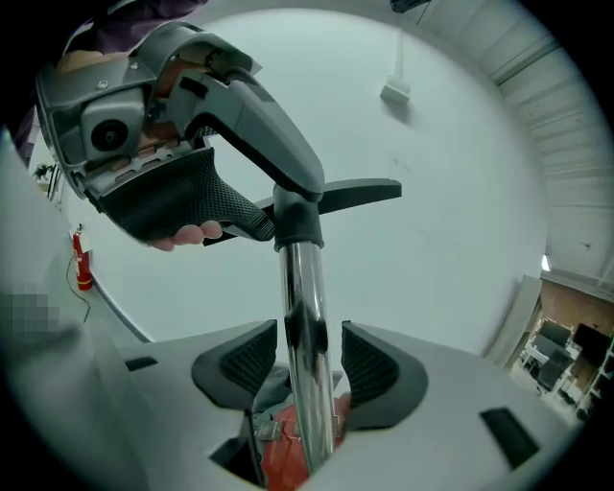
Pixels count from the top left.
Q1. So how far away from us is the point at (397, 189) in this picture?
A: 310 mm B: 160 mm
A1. B

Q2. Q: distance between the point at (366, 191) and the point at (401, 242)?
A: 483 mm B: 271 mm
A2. B

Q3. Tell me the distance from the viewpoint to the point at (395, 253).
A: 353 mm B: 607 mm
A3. A

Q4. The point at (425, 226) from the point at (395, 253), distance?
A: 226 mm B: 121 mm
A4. B

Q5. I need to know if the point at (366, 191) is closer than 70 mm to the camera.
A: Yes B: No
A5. B

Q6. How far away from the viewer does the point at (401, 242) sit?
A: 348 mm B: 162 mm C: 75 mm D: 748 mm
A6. A

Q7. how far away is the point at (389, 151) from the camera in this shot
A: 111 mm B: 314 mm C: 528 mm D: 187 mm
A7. B

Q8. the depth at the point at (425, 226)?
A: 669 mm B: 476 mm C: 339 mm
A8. C

